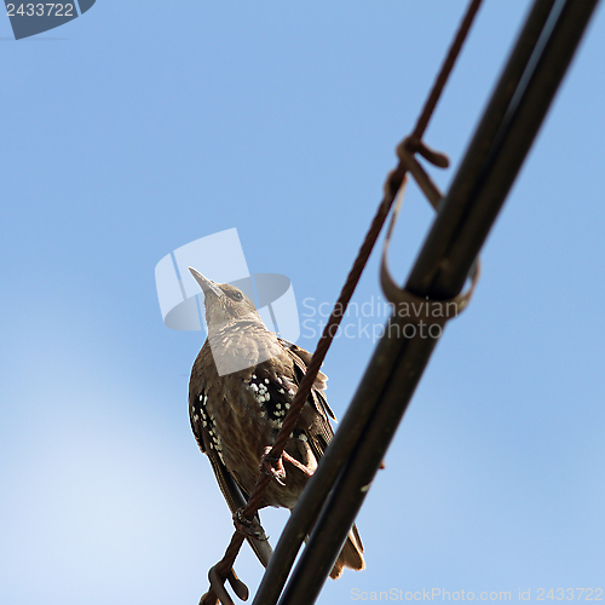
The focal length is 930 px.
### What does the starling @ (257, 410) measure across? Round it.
3 in

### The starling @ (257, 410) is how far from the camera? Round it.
19 in

